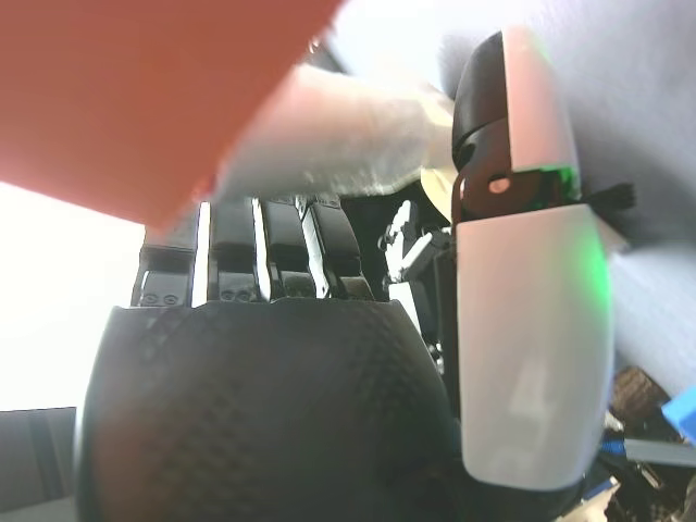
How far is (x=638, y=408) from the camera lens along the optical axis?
13.60 inches
